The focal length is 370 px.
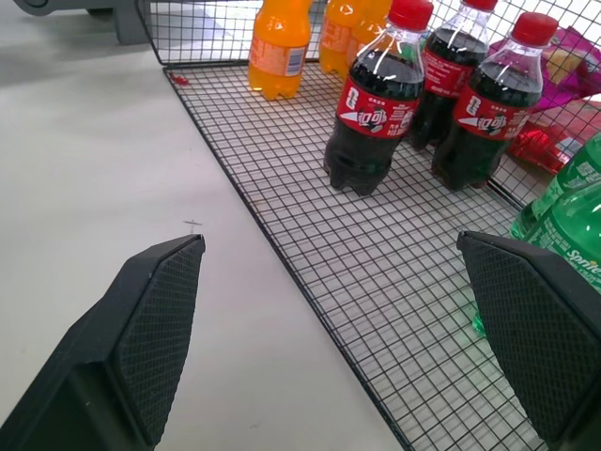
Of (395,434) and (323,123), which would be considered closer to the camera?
(395,434)

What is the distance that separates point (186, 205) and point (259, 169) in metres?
0.08

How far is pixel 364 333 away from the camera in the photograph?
0.24 meters

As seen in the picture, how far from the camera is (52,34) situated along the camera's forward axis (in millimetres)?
439

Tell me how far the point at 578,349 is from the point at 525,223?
296 mm

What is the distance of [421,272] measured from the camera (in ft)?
0.96

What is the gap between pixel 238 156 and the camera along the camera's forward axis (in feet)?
1.15

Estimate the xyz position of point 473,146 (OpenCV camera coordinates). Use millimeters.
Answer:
(160, -71, 333)

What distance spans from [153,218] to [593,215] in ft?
0.90

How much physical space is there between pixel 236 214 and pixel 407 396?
17.6 centimetres

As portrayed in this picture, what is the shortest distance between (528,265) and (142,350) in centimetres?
7.5

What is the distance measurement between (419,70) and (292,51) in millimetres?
162

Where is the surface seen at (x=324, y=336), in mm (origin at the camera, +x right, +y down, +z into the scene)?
(18, 72, 236)

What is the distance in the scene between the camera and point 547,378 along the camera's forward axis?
0.07m

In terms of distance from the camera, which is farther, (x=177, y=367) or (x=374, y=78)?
(x=374, y=78)

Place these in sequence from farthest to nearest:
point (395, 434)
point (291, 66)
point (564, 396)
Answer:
1. point (291, 66)
2. point (395, 434)
3. point (564, 396)

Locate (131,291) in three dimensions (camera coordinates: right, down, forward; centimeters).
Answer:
(-3.0, 1.2, 6.6)

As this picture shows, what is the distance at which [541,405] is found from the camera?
0.07 meters

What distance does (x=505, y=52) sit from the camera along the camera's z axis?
29.5 centimetres

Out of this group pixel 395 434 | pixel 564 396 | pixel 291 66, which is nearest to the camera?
pixel 564 396

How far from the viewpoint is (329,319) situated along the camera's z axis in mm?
245

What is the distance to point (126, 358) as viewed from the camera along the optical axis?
0.06 m
